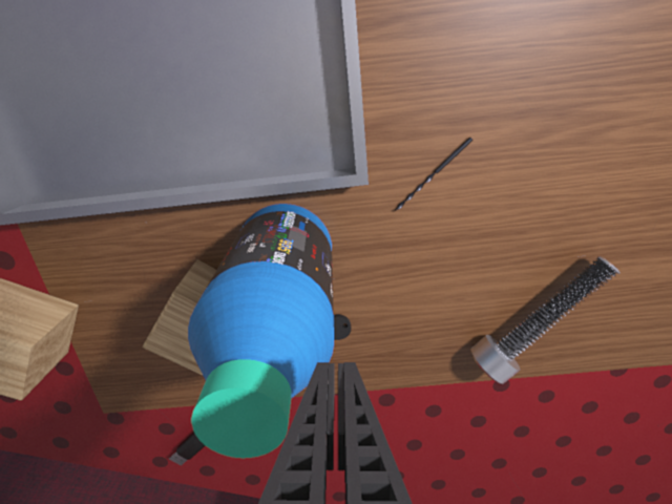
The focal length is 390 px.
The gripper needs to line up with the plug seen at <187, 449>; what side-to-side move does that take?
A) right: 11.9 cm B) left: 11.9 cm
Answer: B)
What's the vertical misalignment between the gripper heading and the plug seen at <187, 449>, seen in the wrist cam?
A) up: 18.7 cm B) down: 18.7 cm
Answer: B)
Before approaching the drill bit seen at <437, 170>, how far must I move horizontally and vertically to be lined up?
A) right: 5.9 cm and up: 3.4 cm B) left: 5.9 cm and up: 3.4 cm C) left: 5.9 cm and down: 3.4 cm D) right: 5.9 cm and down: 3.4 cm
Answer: A)
